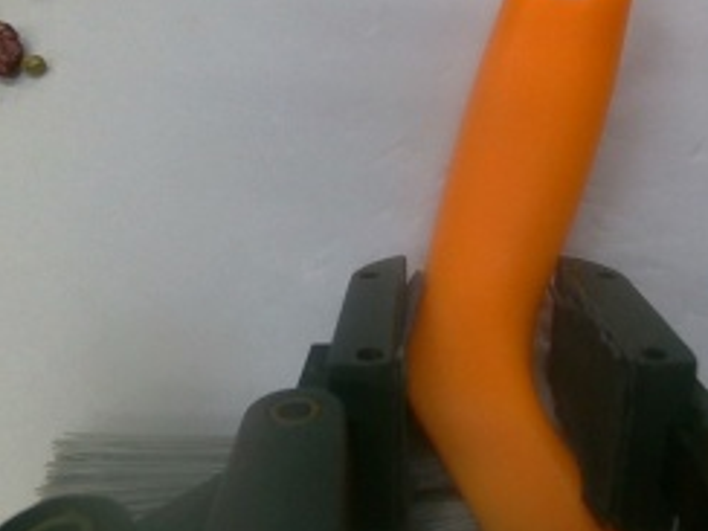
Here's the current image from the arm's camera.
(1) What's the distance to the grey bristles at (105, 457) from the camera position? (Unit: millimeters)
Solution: 104mm
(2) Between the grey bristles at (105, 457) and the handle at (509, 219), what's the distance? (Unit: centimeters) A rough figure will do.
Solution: 7cm
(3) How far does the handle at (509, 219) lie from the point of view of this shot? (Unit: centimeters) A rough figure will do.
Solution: 9cm
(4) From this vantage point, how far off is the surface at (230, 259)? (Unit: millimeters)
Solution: 122mm
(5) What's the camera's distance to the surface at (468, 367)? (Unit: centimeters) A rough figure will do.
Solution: 8cm
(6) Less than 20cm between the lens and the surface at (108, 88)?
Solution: yes
